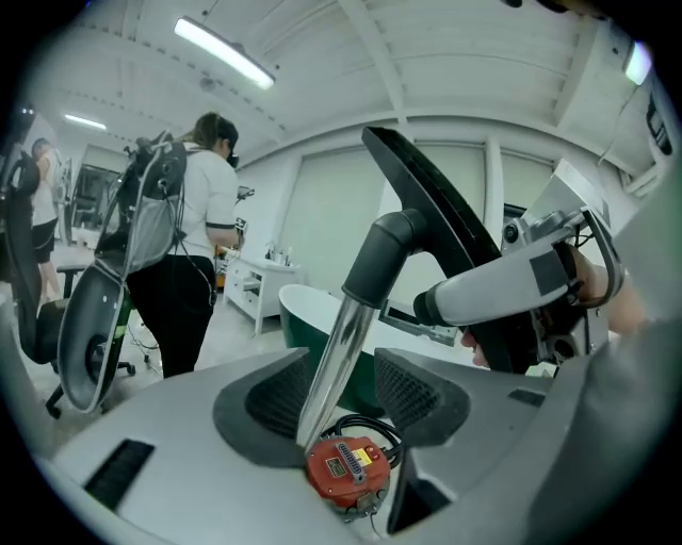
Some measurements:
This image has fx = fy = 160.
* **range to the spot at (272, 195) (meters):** 2.43
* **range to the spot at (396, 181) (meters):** 0.12
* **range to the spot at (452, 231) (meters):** 0.08
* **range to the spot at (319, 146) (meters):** 2.10
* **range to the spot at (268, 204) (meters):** 2.45
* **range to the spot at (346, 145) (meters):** 1.97
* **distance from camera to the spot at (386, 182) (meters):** 1.51
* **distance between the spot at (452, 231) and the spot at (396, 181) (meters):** 0.06
